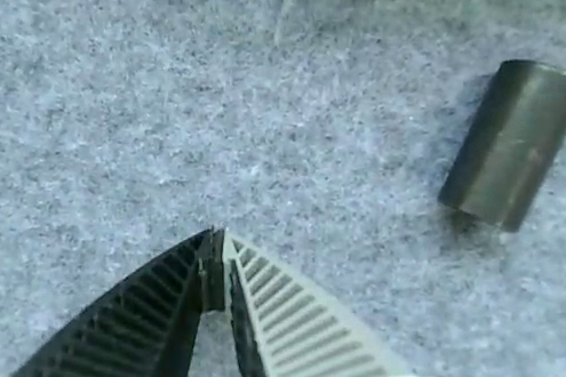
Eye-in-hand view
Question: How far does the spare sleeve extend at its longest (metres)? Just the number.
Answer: 0.032

